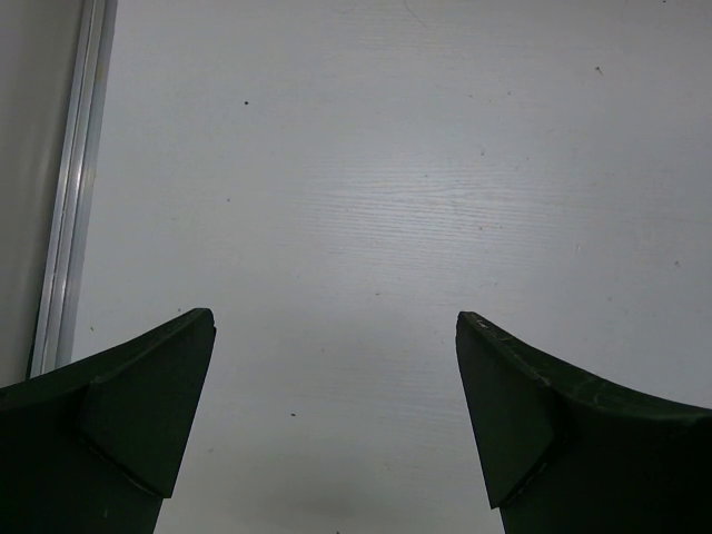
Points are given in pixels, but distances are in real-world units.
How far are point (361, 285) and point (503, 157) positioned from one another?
0.608 ft

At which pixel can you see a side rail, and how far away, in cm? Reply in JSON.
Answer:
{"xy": [70, 178], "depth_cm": 48.1}

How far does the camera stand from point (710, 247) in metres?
0.397

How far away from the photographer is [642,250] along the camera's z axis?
402 mm

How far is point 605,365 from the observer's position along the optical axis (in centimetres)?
39.6

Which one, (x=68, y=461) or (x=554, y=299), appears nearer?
(x=68, y=461)

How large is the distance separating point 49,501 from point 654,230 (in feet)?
1.569

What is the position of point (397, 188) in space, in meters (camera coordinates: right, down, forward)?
(0.049, -0.081, 0.427)

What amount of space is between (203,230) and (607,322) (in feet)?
1.306

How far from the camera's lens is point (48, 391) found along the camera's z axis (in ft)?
0.258

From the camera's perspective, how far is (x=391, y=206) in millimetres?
426

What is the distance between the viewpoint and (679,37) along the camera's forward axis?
1.374 feet

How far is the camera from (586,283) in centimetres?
40.4

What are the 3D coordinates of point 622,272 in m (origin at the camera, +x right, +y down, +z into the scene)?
(0.255, 0.001, 0.402)

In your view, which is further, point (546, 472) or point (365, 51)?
point (365, 51)

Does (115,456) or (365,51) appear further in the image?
(365,51)

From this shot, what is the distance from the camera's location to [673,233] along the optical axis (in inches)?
15.82

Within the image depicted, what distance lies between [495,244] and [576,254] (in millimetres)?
75
